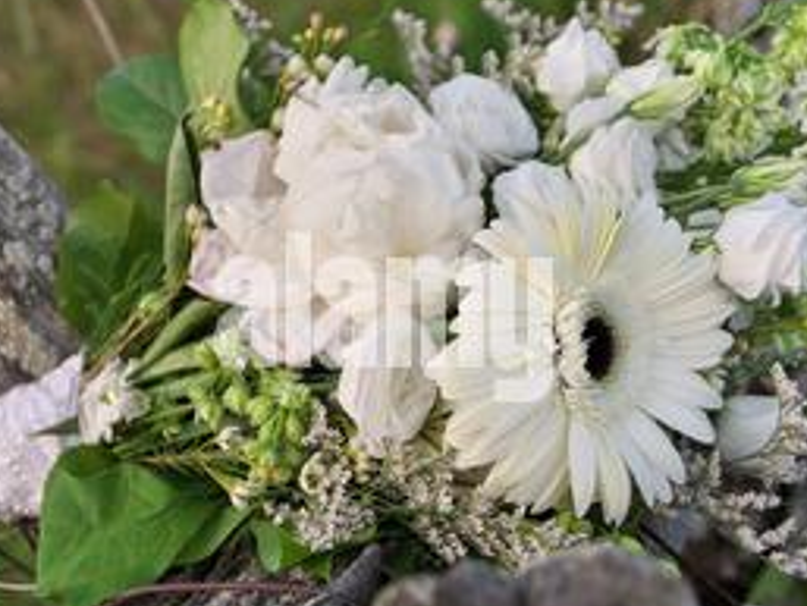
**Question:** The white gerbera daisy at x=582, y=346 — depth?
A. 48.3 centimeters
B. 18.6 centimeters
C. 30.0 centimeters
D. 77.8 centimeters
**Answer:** D.

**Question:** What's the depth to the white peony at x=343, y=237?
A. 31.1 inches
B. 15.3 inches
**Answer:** A.

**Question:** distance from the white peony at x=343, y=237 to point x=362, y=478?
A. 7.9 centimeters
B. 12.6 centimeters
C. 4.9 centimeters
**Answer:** A.

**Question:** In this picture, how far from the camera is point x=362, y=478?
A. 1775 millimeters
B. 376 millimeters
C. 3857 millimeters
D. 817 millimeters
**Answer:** D.

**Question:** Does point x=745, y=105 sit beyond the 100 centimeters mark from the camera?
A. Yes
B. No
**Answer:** B.

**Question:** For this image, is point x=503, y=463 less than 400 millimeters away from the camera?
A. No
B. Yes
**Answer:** A.

